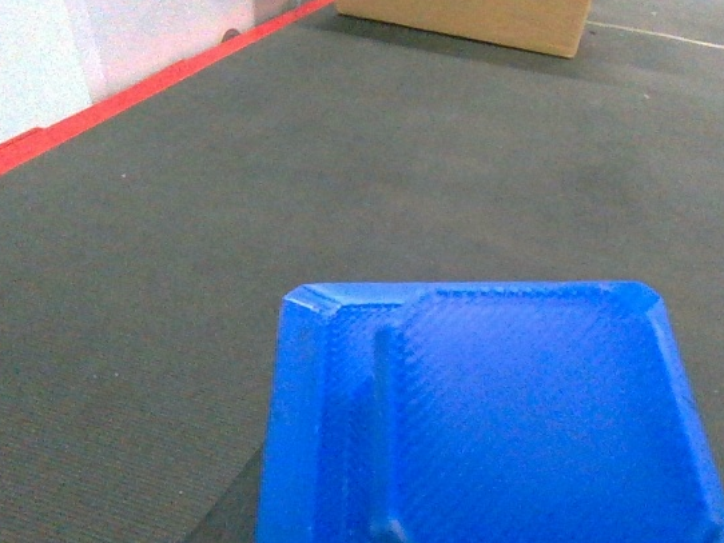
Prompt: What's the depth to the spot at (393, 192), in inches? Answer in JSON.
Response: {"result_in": 20.6}

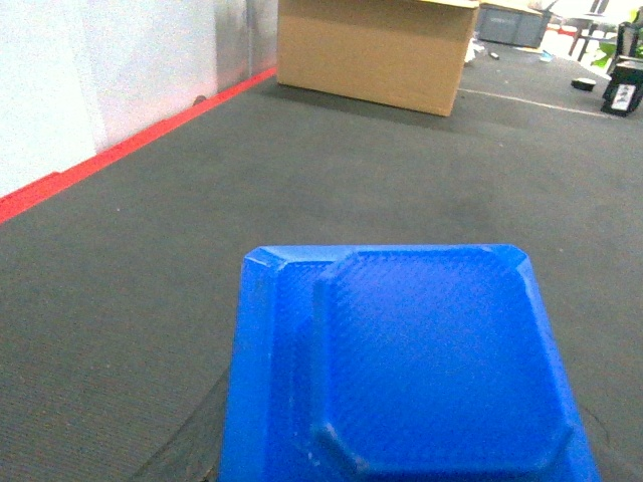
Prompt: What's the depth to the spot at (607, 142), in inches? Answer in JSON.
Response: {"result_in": 39.8}

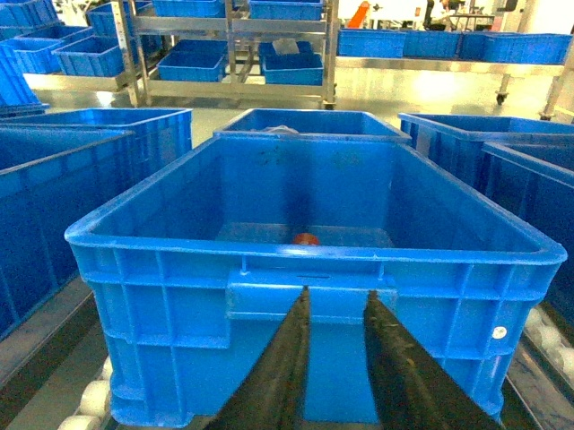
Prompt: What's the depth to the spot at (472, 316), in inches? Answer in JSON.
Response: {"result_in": 9.2}

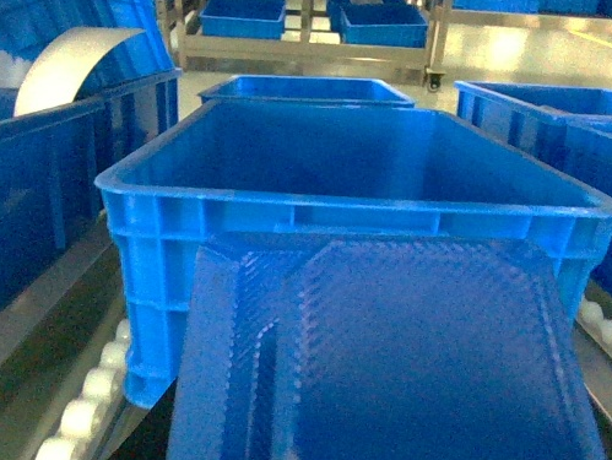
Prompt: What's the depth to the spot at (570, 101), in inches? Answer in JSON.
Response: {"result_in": 43.5}

